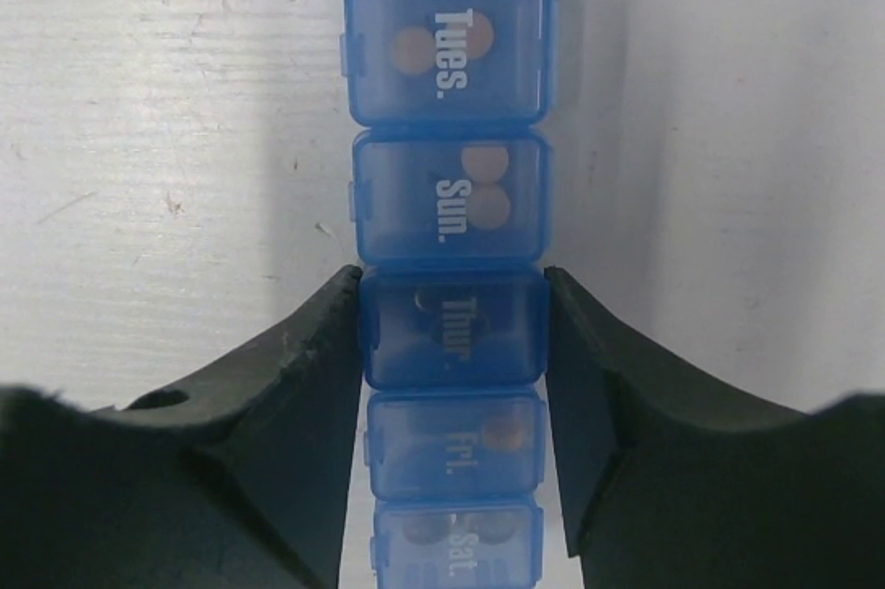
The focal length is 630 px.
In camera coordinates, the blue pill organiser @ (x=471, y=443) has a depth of 0.138 m.
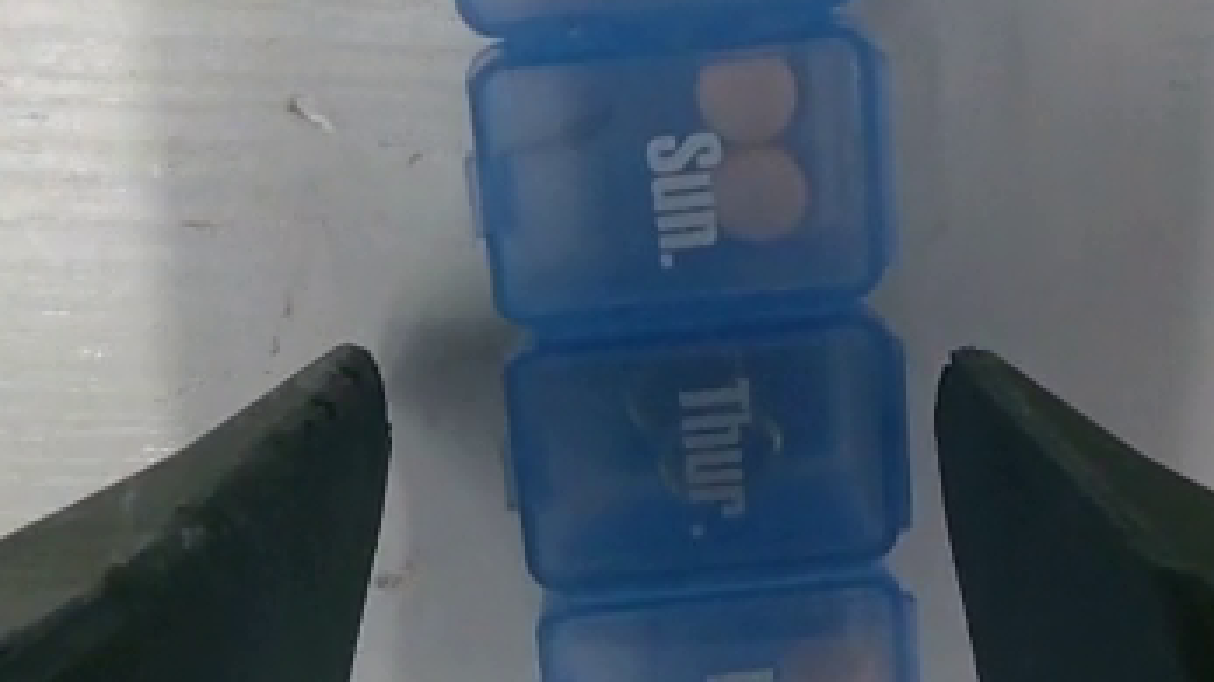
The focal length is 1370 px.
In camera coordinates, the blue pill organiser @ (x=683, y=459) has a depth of 0.135 m.
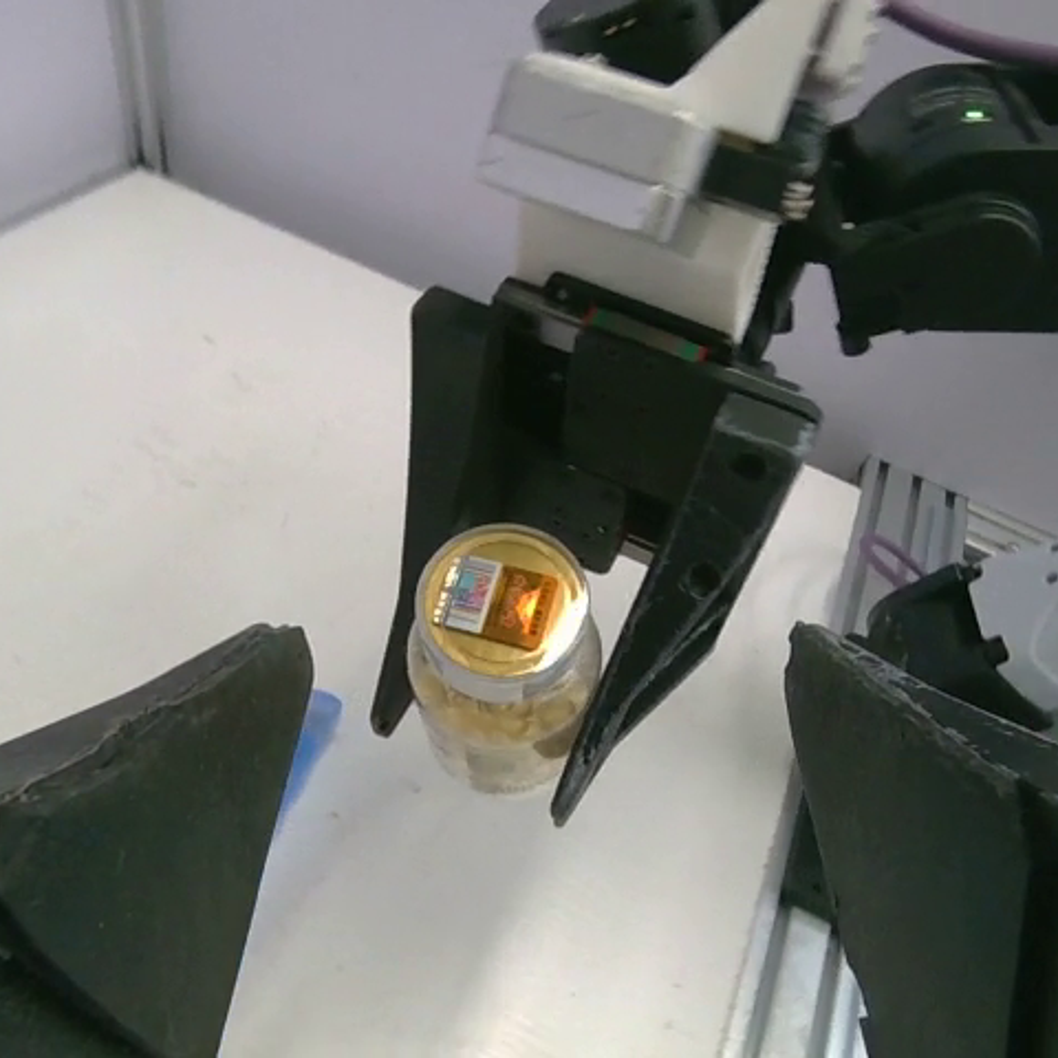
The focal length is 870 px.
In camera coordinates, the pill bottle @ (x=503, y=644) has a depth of 0.191 m.
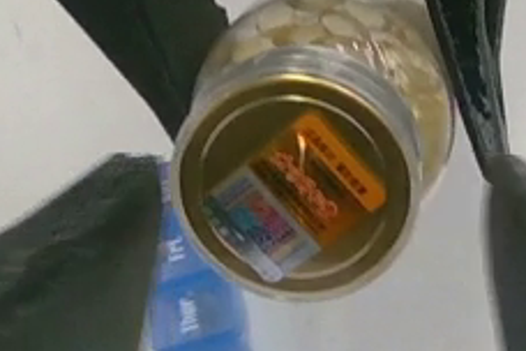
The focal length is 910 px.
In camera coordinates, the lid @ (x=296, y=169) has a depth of 0.140 m.
